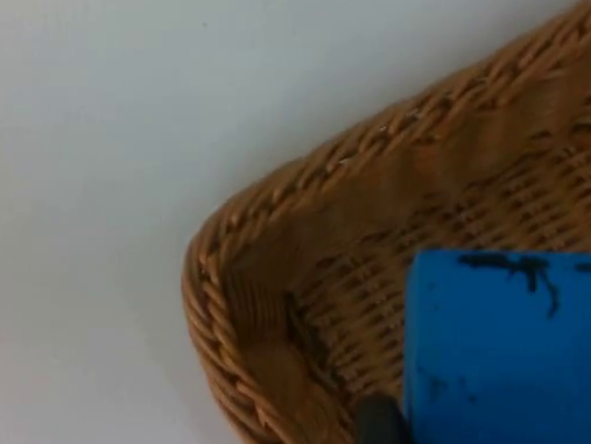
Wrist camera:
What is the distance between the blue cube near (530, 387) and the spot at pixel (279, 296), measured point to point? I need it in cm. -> Roughly 16.8cm in a straight line.
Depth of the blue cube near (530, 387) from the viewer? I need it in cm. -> The camera is 9.9cm from the blue cube near (530, 387).
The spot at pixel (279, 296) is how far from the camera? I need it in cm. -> The spot at pixel (279, 296) sits about 26.3cm away.
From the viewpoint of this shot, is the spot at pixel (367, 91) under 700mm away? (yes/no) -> yes
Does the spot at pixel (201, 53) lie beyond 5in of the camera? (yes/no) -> yes
